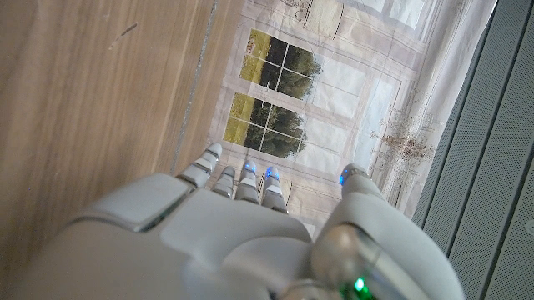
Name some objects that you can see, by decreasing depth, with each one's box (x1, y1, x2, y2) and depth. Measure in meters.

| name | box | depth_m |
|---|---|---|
| grey perforated panel | [412, 24, 489, 228] | 1.393 |
| grey perforated panel | [424, 0, 531, 252] | 1.249 |
| printed window backdrop | [239, 29, 365, 118] | 0.608 |

